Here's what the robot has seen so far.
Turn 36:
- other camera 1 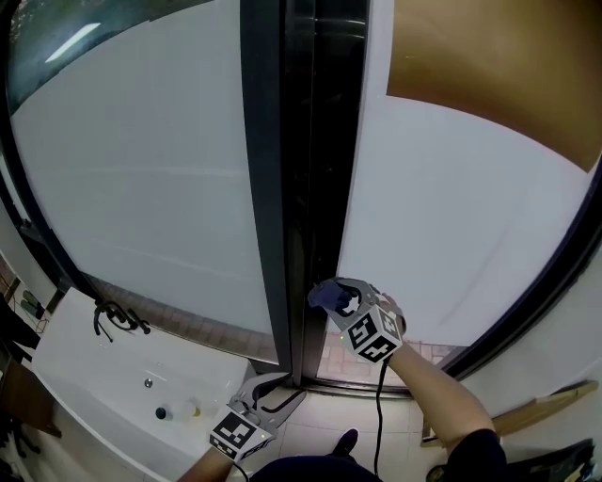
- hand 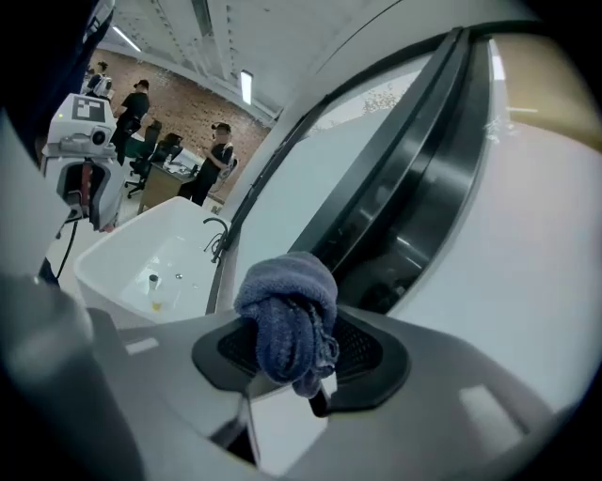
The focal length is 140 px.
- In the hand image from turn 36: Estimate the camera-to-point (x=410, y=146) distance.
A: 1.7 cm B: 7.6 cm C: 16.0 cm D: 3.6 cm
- C
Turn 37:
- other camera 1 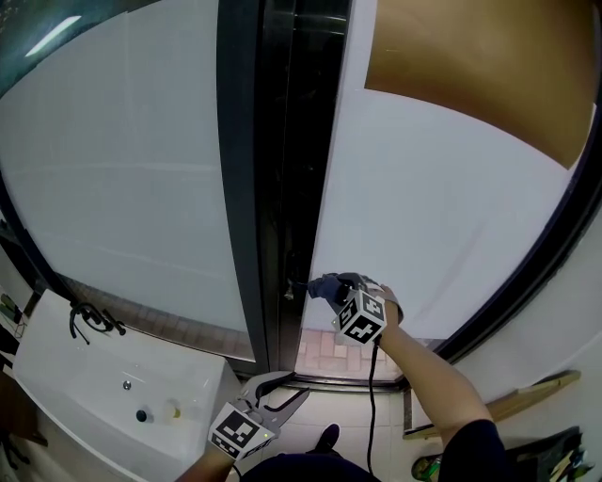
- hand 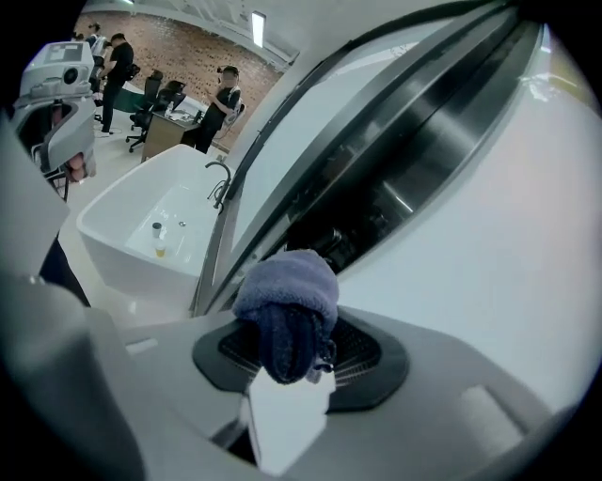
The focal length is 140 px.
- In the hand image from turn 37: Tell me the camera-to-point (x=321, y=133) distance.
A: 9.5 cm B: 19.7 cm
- B
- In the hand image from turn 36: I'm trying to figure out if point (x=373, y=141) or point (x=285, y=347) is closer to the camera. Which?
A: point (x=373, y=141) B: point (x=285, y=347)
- B
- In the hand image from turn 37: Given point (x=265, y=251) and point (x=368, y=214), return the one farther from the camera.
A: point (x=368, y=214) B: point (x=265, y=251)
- B
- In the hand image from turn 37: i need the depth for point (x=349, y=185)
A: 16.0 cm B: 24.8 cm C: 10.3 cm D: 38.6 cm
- A
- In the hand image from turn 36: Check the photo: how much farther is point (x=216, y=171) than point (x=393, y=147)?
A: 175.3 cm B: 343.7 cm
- A
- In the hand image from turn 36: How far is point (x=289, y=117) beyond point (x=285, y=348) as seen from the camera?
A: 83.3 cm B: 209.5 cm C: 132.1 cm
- B
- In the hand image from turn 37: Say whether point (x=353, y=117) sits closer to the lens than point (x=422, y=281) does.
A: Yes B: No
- B
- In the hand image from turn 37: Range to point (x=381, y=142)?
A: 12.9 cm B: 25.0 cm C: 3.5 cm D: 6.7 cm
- A
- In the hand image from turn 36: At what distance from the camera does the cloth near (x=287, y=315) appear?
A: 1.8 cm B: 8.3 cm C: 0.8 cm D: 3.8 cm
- B
